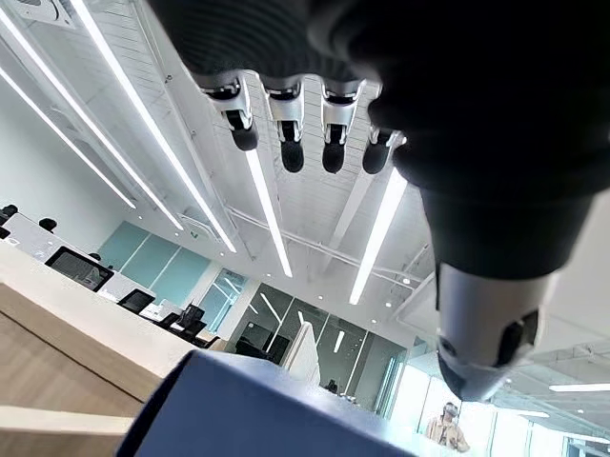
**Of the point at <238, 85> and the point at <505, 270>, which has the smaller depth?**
the point at <505, 270>

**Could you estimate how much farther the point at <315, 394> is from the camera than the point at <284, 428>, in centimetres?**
~4.4cm

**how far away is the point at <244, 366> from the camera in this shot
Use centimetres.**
~11.8cm

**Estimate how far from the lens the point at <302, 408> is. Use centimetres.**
~9.7cm

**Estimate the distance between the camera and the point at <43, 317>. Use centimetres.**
~23.4cm

